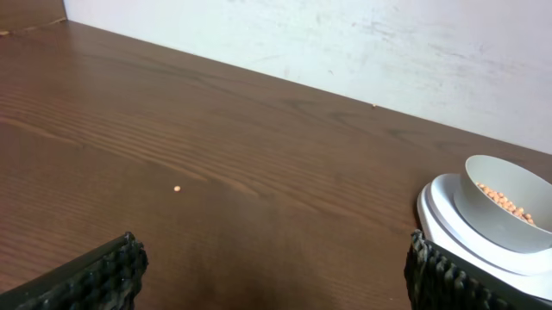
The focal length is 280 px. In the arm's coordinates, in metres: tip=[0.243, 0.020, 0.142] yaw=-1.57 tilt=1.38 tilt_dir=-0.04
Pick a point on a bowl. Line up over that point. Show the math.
Bowl: pixel (523, 238)
Spot straight below the gripper: below the picture
Error right in the picture ≈ 0.257 m
Error up in the picture ≈ 0.109 m
Picture right, in the arm's axes = (cos(yaw), sin(yaw)) = (cos(-1.57), sin(-1.57)) = (0.001, -1.000)
Picture up, in the arm's axes = (-sin(yaw), cos(yaw)) = (1.000, 0.001)
Move = error right · picture right + error up · picture up = 0.257 · (0.001, -1.000) + 0.109 · (1.000, 0.001) = (0.109, -0.257) m
Goal = tip + move = (0.243, 0.020) + (0.109, -0.257) = (0.352, -0.237) m
Length of the move = √(0.109² + (-0.257)²) = 0.279 m
Lined up to begin with (within 0.02 m)? 0.279 ≥ 0.02, so no
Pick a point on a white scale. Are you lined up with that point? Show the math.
White scale: pixel (522, 269)
Spot straight below the gripper: below the picture
Error right in the picture ≈ 0.278 m
Error up in the picture ≈ 0.100 m
Picture right, in the arm's axes = (cos(yaw), sin(yaw)) = (cos(-1.57), sin(-1.57)) = (0.001, -1.000)
Picture up, in the arm's axes = (-sin(yaw), cos(yaw)) = (1.000, 0.001)
Move = error right · picture right + error up · picture up = 0.278 · (0.001, -1.000) + 0.100 · (1.000, 0.001) = (0.100, -0.278) m
Goal = tip + move = (0.243, 0.020) + (0.100, -0.278) = (0.343, -0.258) m
Length of the move = √(0.100² + (-0.278)²) = 0.295 m
Lined up (within 0.02 m)? 0.295 ≥ 0.02, so no
